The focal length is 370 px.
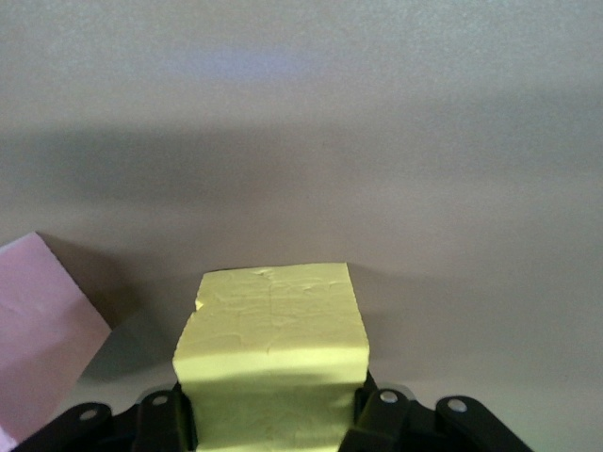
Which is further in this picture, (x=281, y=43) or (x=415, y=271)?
(x=415, y=271)

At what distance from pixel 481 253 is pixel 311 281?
7.8 centimetres

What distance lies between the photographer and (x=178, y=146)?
5.67 inches

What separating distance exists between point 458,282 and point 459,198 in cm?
4.1

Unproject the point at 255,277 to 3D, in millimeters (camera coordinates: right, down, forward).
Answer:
(-20, 21, 154)

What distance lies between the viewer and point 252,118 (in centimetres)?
13.9

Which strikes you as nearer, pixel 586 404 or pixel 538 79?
pixel 538 79

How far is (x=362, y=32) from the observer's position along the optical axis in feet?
0.42

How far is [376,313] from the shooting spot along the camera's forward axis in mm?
174

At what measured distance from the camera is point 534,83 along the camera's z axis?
0.13 m

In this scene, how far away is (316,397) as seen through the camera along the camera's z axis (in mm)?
114

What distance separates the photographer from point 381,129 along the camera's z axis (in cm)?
14.0

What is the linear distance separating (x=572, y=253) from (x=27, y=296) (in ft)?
0.76

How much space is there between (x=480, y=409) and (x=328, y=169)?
0.10 meters

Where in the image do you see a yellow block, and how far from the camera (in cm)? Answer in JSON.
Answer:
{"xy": [273, 358], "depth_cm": 10.9}

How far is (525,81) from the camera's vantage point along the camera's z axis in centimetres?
13.3

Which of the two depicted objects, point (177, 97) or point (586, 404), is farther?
point (586, 404)

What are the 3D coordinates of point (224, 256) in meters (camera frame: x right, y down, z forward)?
(-0.035, 0.013, 0.163)
